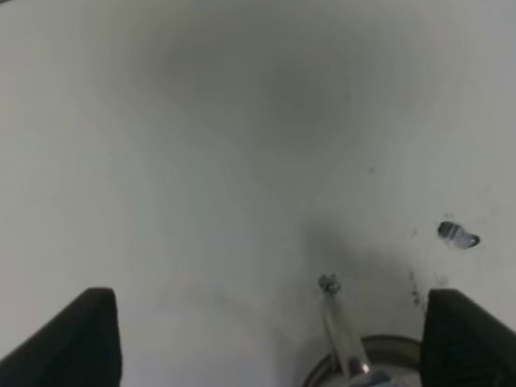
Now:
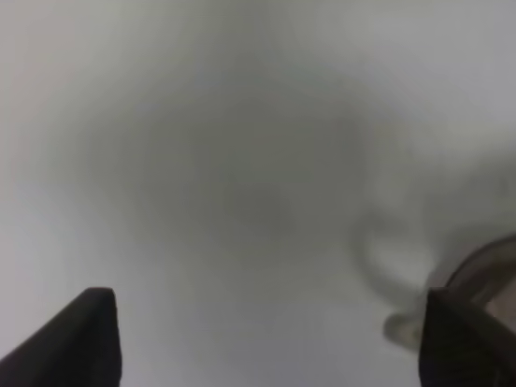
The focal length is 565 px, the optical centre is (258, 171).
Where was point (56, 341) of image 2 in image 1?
on the gripper
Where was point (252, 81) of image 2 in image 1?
[104, 275]
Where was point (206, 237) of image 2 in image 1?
out of view
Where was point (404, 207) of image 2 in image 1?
[243, 346]
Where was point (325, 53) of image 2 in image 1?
[155, 235]
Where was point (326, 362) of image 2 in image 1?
out of view
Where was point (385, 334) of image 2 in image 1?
out of view
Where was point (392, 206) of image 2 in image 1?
[234, 347]
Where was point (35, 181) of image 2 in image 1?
out of view
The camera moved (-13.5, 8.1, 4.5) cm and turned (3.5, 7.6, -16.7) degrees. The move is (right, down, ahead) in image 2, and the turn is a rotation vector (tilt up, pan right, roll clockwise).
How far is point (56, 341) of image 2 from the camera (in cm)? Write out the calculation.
In image 1: it moves with the camera, so can't triangulate
Depth ≈ 9.5 cm
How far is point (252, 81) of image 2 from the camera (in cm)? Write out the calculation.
In image 1: (104, 275)
Lens distortion: small
With the camera's turn undone = (104, 275) rotated by (-3.5, -7.6, 16.7) degrees = (-12, 254)
Shift in x = -12 − 252 = -264 px
Pixels from centre = -12 − 258 = -270 px
Depth = (focal length × move right − pixels from centre × move ahead) ÷ shift = (565 × (-13.5) − (-270) × 4.5) ÷ (-264) = (-7627.5 − (-1215)) ÷ (-264) = -6412.5 ÷ (-264) = 24.3 cm
